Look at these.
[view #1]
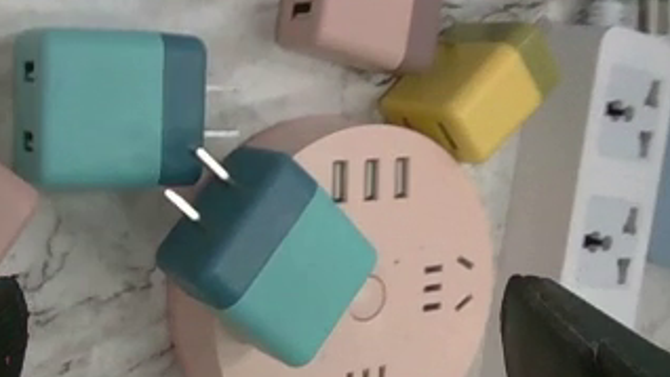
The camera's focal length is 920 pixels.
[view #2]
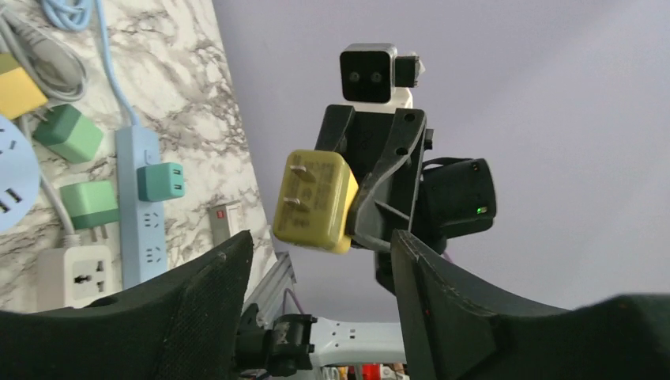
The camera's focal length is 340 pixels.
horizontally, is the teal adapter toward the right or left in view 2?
left

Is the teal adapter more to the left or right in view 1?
left

